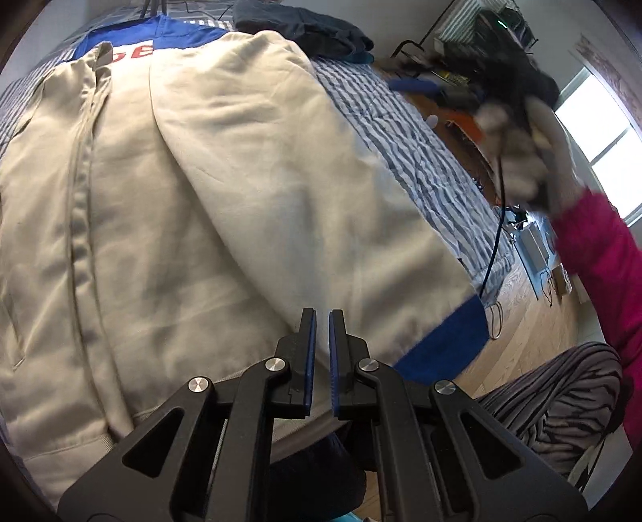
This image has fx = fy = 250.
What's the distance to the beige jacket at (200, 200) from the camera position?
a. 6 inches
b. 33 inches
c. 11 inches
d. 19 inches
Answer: a.
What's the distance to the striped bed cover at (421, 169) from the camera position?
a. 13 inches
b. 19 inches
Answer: a.
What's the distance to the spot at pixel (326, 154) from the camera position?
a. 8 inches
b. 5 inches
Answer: a.
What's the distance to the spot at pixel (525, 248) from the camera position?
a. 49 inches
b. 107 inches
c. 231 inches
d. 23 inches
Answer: a.
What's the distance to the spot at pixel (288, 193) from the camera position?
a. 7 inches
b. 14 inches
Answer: a.
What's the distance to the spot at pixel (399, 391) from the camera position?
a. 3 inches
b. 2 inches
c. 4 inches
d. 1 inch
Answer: a.
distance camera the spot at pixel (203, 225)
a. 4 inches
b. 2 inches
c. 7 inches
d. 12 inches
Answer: c.
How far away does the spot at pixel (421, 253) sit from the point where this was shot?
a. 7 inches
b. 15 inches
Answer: a.
